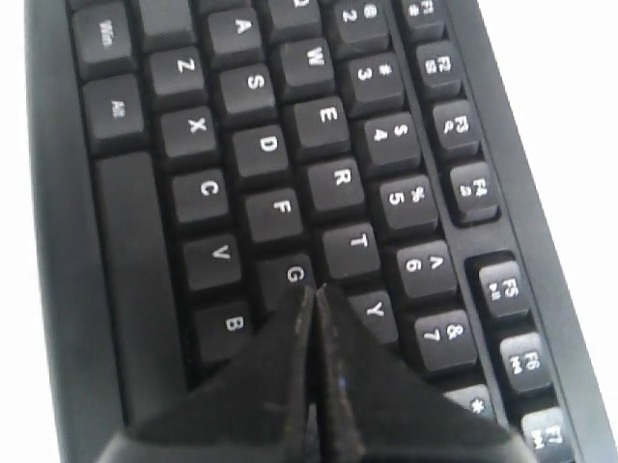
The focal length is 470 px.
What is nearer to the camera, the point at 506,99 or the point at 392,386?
the point at 392,386

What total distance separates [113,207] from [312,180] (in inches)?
2.19

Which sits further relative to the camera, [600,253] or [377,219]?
[600,253]

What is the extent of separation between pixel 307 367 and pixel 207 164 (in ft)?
0.231

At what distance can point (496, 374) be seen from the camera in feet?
0.411

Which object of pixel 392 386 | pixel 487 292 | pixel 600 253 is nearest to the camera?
pixel 392 386

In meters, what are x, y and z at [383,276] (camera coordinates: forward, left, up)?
(0.131, -0.021, -0.018)

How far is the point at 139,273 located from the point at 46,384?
0.047m

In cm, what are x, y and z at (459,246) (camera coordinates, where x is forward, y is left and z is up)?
(13.3, -4.2, -1.0)

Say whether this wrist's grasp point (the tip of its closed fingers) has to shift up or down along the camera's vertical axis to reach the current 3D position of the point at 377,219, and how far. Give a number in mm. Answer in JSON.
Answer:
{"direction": "up", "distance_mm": 32}

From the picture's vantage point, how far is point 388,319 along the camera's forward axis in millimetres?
126

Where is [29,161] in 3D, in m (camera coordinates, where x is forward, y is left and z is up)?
(0.144, 0.084, 0.015)

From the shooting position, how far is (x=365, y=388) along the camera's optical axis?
0.228ft

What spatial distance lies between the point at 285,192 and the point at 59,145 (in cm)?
6.7

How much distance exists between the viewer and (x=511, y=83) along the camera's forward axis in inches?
6.47

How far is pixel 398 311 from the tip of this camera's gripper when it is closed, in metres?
0.026

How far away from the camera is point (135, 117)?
0.136 meters

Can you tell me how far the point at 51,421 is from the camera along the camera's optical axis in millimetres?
138

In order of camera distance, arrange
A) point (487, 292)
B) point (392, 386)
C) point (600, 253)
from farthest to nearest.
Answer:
point (600, 253) → point (487, 292) → point (392, 386)

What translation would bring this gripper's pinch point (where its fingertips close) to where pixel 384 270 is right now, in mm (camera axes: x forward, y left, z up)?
(11, -19, 18)

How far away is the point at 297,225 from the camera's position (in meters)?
0.131

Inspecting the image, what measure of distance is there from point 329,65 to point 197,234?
2.46 inches

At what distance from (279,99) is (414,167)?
44 millimetres

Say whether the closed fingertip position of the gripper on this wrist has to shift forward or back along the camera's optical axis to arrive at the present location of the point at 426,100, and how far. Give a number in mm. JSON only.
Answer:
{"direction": "forward", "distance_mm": 20}

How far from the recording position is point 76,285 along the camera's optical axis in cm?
13.1

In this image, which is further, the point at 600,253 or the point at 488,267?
the point at 600,253

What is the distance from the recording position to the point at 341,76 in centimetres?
14.1
